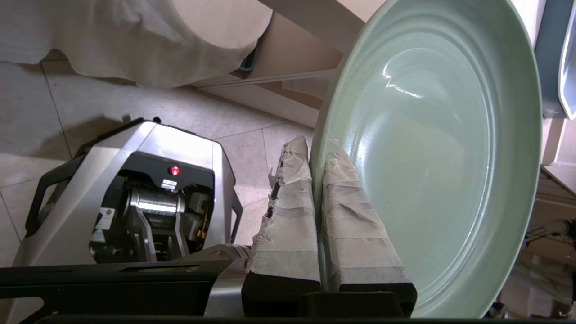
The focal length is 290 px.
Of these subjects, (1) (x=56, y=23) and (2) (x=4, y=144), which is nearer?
(1) (x=56, y=23)

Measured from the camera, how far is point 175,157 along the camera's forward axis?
857 millimetres

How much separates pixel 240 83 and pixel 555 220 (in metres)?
2.947

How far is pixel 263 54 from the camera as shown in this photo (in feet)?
2.314

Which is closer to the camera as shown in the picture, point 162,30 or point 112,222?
point 162,30

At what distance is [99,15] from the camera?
1.730 feet

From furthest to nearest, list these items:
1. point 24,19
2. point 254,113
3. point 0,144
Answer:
point 254,113, point 0,144, point 24,19

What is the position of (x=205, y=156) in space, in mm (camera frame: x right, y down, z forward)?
(-261, -32, 910)

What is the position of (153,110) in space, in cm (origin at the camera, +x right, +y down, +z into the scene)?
(-47.9, -19.9, 102.7)

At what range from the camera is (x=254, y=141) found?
1.302 m

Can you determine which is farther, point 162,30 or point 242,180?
point 242,180

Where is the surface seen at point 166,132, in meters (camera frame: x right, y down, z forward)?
(-0.349, -0.098, 0.831)

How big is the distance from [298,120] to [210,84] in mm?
466

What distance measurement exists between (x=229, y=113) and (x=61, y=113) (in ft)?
1.818

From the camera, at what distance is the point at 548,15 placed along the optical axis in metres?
0.690

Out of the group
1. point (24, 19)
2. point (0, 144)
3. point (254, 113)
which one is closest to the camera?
point (24, 19)

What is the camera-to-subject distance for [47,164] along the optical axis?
2.848 ft

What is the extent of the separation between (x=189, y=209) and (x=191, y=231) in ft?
0.237

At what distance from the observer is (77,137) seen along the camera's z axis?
0.905 metres

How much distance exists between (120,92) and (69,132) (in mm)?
198

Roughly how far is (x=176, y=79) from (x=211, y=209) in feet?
1.364

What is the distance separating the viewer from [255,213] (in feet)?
4.496

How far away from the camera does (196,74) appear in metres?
0.732
